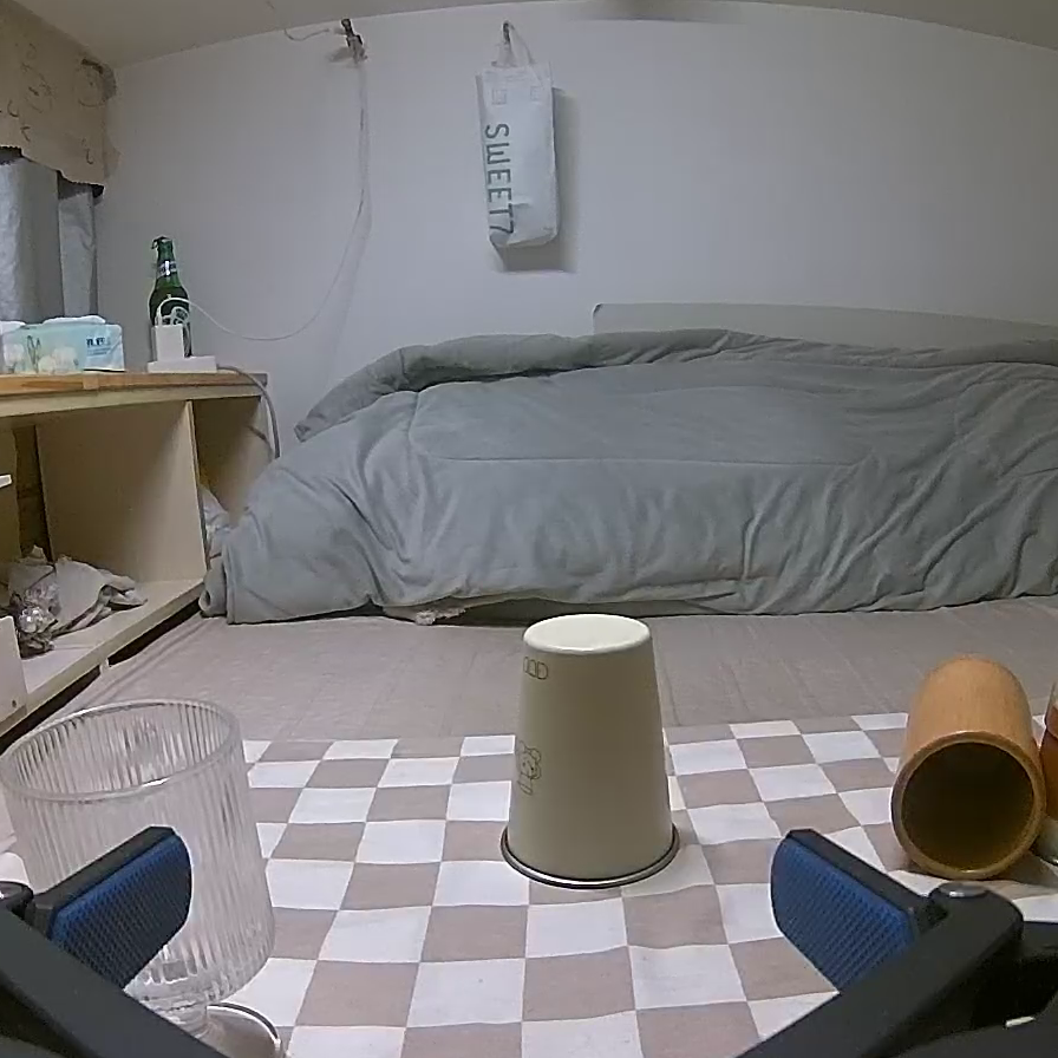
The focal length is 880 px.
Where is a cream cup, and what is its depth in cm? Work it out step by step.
Position in the image: (588, 755)
Edges: (514, 750), (666, 750)
Size in pixels = 666 - 514 = 152 px
True size ~ 6.8 cm
Depth = focal length * true size / size in pixels = 880 * 6.8 / 152 = 39.4 cm
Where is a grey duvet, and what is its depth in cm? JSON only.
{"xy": [779, 467], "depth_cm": 109.5}
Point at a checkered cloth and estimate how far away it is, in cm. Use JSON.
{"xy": [719, 972], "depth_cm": 30.5}
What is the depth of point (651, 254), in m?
1.36
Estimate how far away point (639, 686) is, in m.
0.38
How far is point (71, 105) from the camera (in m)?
1.20
